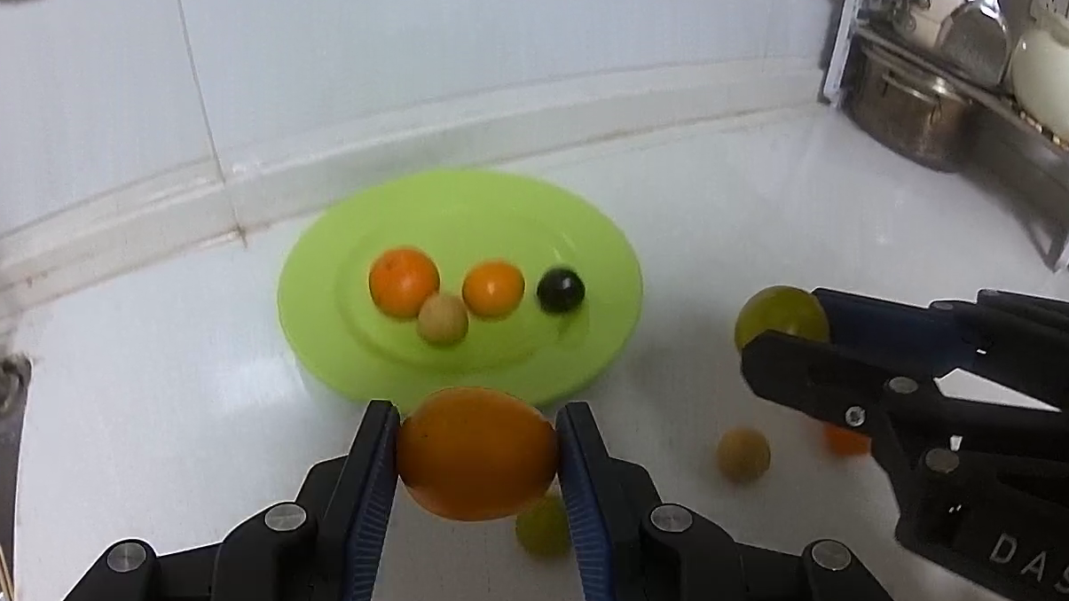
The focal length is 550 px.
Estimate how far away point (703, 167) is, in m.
0.463
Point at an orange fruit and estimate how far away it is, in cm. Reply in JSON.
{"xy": [475, 454], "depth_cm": 10.4}
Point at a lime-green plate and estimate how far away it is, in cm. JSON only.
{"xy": [466, 218], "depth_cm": 38.9}
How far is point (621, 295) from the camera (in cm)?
31.4
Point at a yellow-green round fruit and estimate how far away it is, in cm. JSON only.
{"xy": [791, 310], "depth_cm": 13.2}
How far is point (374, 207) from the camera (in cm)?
38.3
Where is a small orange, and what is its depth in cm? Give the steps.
Location: (495, 286)
Edges: (462, 289), (524, 289)
Apparent span = 524 - 462 = 62 px
Physical span: about 3.5 cm
Depth = focal length * physical span / apparent span = 550 * 3.5 / 62 = 31.0 cm
